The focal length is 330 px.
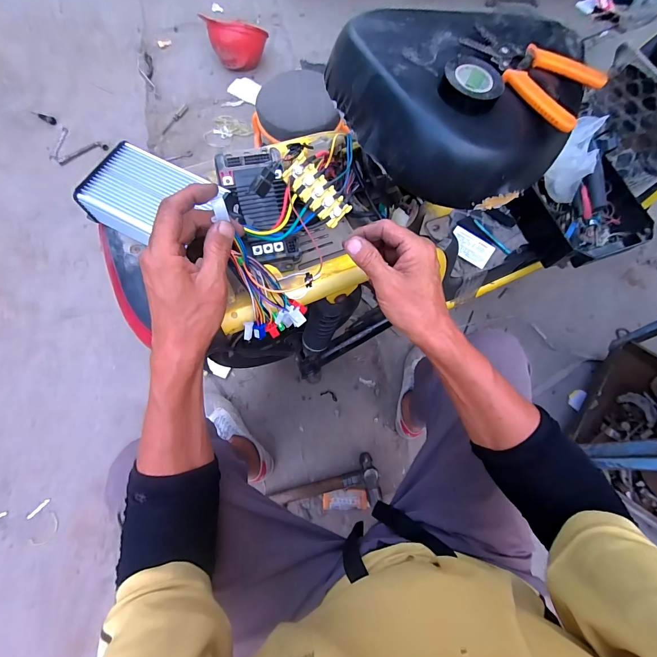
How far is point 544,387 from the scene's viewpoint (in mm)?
956

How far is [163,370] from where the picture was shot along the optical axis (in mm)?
301

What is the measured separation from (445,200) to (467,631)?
0.378 m

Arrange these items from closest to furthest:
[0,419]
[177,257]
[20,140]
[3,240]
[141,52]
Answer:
[177,257]
[0,419]
[3,240]
[20,140]
[141,52]

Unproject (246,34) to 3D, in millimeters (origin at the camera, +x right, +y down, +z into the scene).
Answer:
(-298, -1065, 1210)

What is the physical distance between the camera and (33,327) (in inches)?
37.59

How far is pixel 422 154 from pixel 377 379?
0.709m

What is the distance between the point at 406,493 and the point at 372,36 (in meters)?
0.626

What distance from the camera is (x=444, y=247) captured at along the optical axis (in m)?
0.507

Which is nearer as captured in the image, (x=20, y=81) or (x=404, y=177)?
(x=404, y=177)

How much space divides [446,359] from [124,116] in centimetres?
150.4

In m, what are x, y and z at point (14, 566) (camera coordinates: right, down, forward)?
(-0.702, 0.531, 0.750)

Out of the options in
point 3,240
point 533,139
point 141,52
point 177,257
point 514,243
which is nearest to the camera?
point 177,257

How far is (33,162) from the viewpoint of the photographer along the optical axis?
1134 mm

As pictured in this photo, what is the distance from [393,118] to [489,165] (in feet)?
0.352

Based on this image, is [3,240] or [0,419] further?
[3,240]

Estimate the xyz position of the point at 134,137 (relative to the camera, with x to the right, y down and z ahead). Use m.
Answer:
(-0.707, -0.696, 1.218)

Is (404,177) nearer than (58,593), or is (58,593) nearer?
(404,177)

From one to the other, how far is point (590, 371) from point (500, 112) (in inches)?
35.64

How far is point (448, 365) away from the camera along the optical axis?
1.085 feet

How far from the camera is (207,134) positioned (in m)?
1.250

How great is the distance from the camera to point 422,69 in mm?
347

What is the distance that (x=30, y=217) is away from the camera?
3.501 feet
